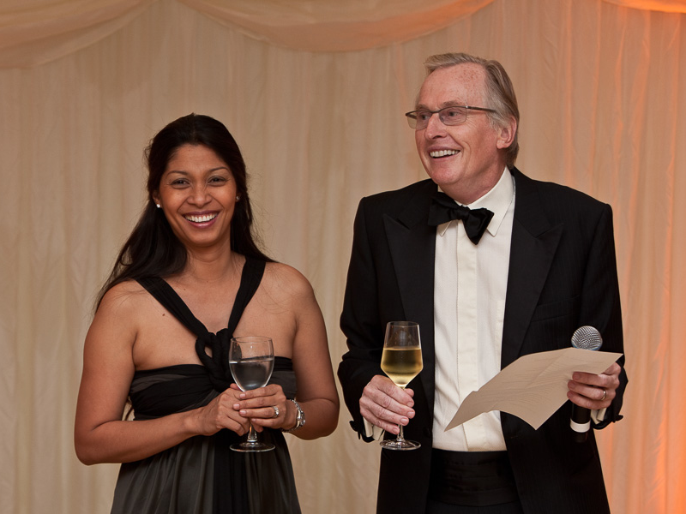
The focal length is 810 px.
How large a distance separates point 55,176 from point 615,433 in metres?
3.26

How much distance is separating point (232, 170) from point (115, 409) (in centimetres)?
81

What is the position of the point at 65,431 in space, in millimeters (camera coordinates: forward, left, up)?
(4364, 1490, -937)

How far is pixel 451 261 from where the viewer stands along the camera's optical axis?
235cm

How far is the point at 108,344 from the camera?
7.83 feet

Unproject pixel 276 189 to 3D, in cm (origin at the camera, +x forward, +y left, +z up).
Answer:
(447, 37, 37)

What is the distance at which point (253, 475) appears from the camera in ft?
7.95

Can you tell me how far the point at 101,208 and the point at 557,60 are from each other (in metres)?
2.54

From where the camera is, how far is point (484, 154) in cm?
233

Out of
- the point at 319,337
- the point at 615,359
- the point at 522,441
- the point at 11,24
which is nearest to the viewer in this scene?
the point at 615,359

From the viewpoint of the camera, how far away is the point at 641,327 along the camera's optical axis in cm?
419

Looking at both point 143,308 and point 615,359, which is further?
point 143,308

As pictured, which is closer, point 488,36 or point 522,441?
point 522,441

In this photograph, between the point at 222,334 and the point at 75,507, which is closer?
the point at 222,334

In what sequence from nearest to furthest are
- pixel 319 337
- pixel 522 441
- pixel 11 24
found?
1. pixel 522 441
2. pixel 319 337
3. pixel 11 24

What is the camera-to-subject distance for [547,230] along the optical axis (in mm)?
2260

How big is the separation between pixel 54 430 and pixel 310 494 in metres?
1.42

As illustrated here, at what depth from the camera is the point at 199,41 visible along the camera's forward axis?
4416mm

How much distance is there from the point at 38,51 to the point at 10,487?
90.0 inches

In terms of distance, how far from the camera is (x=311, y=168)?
14.8 feet

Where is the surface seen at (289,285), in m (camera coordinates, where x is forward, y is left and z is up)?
(2.64, 0.17, -0.09)

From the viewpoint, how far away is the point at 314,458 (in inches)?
175

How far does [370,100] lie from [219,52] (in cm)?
87
